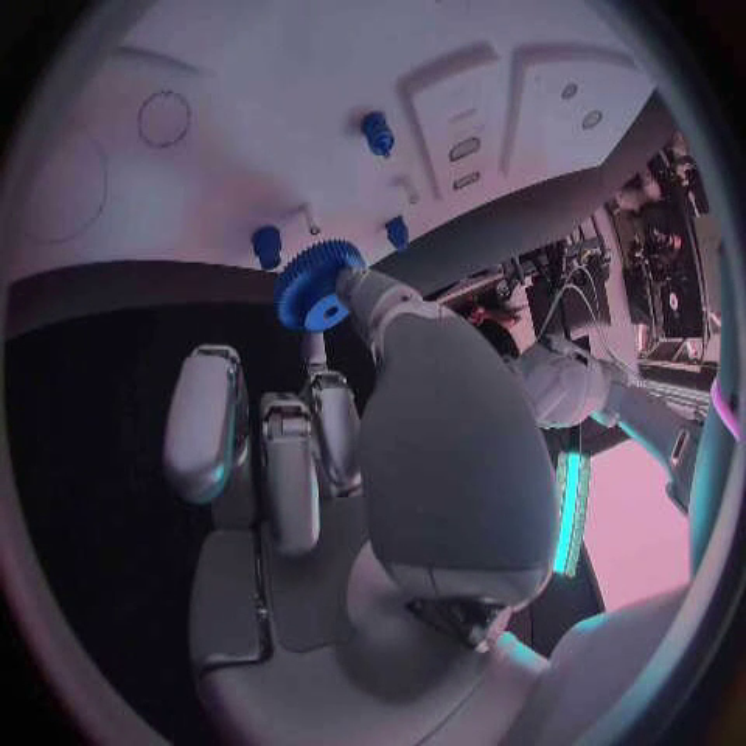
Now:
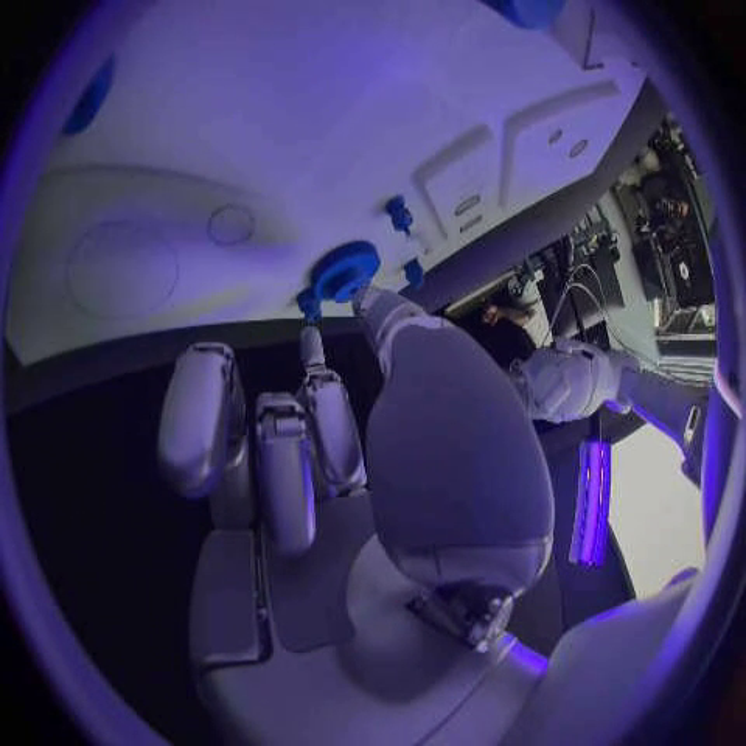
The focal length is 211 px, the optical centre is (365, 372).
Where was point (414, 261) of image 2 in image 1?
[398, 220]
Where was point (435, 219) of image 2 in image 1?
[425, 160]
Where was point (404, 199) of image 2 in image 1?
[386, 116]
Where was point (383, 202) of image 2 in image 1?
[357, 115]
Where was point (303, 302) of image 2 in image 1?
[259, 245]
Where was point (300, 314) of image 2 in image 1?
[257, 262]
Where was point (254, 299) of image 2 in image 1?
[199, 230]
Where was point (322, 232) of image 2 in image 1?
[279, 144]
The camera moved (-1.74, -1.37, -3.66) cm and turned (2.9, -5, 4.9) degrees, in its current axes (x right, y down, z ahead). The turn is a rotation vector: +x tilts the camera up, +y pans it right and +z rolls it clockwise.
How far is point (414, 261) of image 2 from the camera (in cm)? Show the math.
In image 1: (398, 220)
Lens distortion: too large to triangulate
Depth: about 22.4 cm
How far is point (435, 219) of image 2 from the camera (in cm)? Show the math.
In image 1: (425, 160)
Lens distortion: too large to triangulate
Depth: about 16.3 cm
